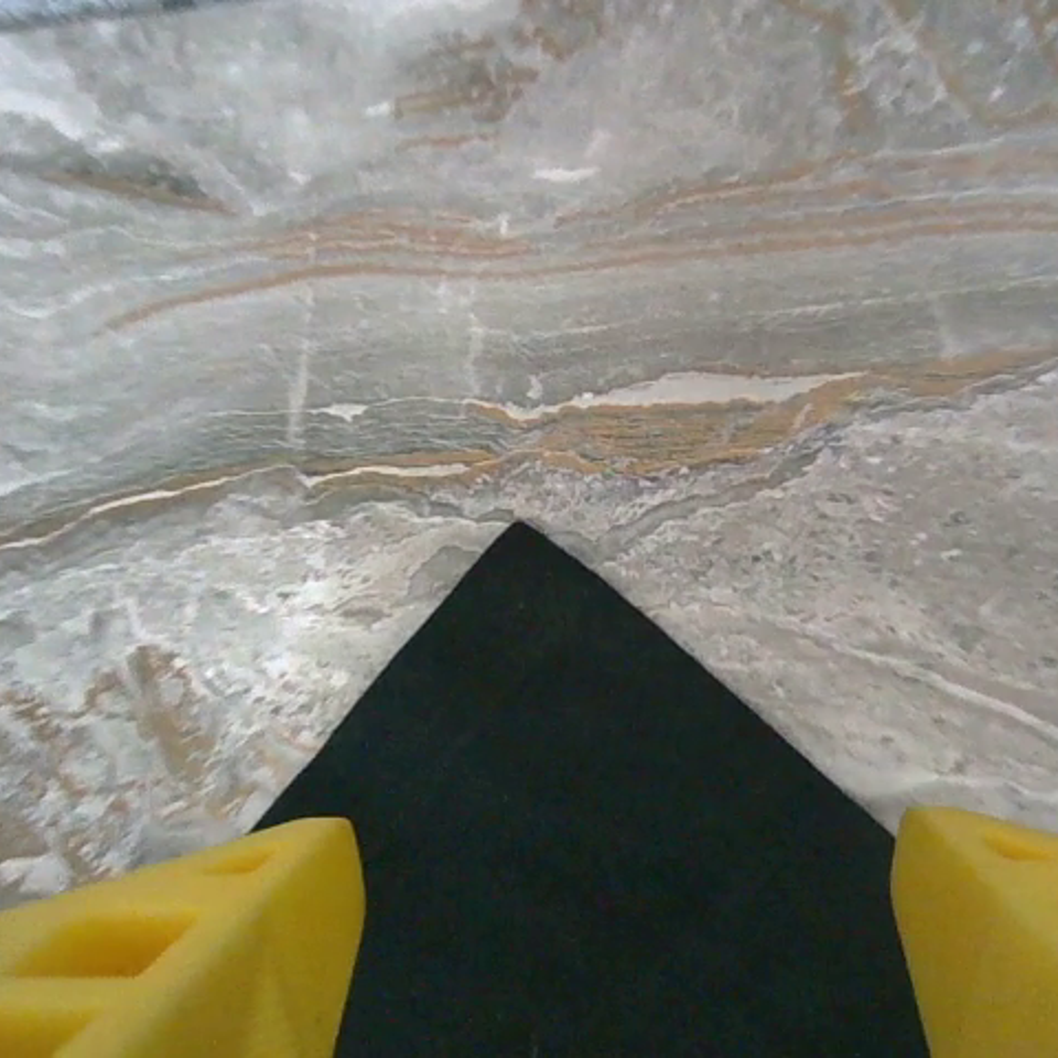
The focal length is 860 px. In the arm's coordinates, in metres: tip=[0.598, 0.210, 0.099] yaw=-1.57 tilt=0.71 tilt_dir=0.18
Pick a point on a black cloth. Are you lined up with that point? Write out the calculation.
Black cloth: pixel (611, 869)
Where the gripper would land if it went straight down: (681, 814)
Error right in the image: about -0.012 m
Error up in the image: about -0.009 m
Image right, in the arm's axes = (cos(yaw), sin(yaw)) = (cos(-1.57), sin(-1.57)) = (0.001, -1.000)
Image up, in the arm's axes = (-sin(yaw), cos(yaw)) = (1.000, 0.001)
Move = error right * image right + error up * image up = -0.012 * (0.001, -1.000) + (-0.009) * (1.000, 0.001) = (-0.009, 0.012) m
Target = tip + move = (0.598, 0.210) + (-0.009, 0.012) = (0.589, 0.222) m
Length of the move = sqrt((-0.009)^2 + 0.012^2) = 0.015 m
Lined up (within 0.02 m)? 0.015 < 0.02, so yes
